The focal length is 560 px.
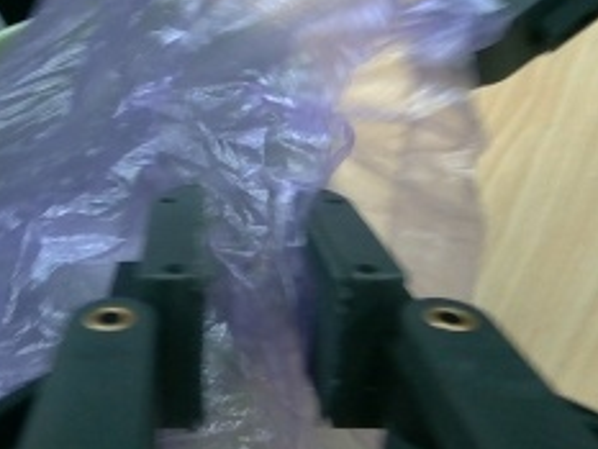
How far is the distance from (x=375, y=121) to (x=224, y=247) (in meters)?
0.05

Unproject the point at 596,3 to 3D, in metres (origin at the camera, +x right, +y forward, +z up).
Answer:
(0.064, 0.135, 0.049)

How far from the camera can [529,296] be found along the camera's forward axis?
325 millimetres

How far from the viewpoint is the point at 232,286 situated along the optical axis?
100 mm

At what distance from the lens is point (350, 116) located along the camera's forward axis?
0.13 metres

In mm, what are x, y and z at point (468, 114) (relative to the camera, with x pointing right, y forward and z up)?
(37, 131, 25)

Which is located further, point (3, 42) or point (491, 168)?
point (491, 168)

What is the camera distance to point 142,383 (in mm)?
62

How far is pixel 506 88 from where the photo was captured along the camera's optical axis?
438mm

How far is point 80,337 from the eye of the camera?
69 millimetres

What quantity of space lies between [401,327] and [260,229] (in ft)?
0.12

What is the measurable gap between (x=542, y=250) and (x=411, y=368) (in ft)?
0.97

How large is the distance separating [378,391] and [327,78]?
0.268ft

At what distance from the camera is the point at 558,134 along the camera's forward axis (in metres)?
0.40

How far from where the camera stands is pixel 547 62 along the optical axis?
0.45 metres

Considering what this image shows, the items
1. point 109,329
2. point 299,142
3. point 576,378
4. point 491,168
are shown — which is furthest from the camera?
point 491,168

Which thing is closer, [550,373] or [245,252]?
[245,252]

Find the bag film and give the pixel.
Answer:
(173, 83)
